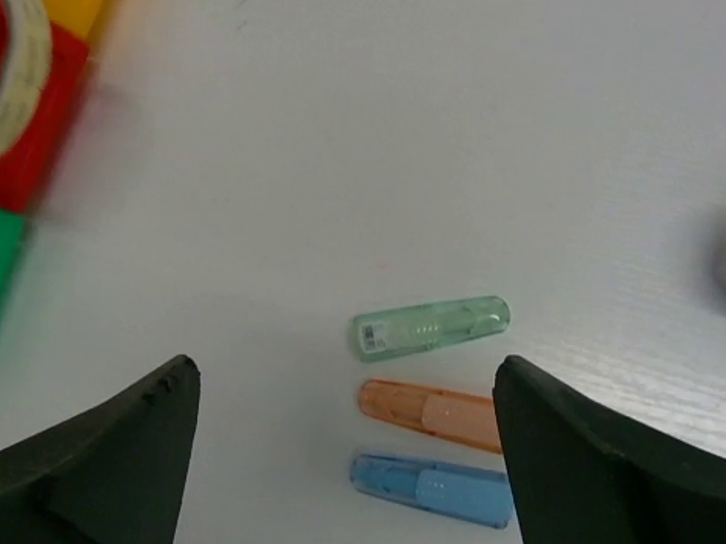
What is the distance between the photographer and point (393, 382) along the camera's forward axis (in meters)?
0.327

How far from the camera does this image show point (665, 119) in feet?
1.075

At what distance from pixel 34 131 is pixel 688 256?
15.31 inches

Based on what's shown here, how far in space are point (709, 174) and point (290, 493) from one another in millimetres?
282

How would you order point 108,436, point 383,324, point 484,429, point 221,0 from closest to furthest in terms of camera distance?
point 108,436 → point 484,429 → point 383,324 → point 221,0

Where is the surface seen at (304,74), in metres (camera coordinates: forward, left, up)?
(0.381, 0.037, 0.124)

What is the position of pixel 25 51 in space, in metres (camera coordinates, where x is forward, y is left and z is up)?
(0.256, 0.145, 0.095)

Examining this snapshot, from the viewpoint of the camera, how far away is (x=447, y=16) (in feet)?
1.205

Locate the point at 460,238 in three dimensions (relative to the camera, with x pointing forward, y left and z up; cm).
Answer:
(33.9, -5.4, 1.9)

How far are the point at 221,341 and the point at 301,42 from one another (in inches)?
7.66

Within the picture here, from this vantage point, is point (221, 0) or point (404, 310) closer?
point (404, 310)

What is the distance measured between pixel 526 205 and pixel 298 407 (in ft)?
0.556

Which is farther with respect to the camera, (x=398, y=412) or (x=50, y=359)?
(x=50, y=359)

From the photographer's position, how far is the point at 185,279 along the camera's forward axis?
0.371 m

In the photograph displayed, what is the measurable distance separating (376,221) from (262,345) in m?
0.098

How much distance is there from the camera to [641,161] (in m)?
0.326

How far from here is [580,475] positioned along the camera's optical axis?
0.094 metres

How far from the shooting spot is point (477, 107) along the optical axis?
35.2 cm

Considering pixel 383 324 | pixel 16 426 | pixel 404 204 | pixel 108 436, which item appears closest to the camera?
pixel 108 436

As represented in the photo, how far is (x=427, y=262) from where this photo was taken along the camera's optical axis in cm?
34.0

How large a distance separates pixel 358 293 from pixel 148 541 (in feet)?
0.793

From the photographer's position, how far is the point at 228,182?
377mm

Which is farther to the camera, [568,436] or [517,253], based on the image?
[517,253]
